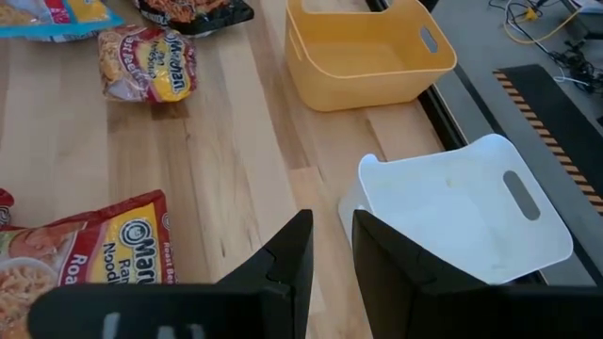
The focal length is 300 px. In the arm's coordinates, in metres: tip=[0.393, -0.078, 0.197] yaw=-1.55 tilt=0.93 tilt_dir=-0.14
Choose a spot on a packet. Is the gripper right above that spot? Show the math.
Packet: pixel (151, 64)
Going straight down, the gripper lands at: (270, 305)
Offset right in the image: about -0.146 m
Offset up in the image: about 0.219 m
Image right, in the arm's axes = (cos(yaw), sin(yaw)) = (cos(-1.55), sin(-1.55)) = (0.021, -1.000)
Image up, in the arm's axes = (-sin(yaw), cos(yaw)) = (1.000, 0.021)
Move = offset right * image right + offset up * image up = -0.146 * (0.021, -1.000) + 0.219 * (1.000, 0.021) = (0.216, 0.151) m
Goal = tip + move = (0.393, -0.078) + (0.216, 0.151) = (0.609, 0.073) m
Distance to move = sqrt(0.216^2 + 0.151^2) = 0.264 m
Lined up (within 0.02 m)? 0.264 >= 0.02, so no
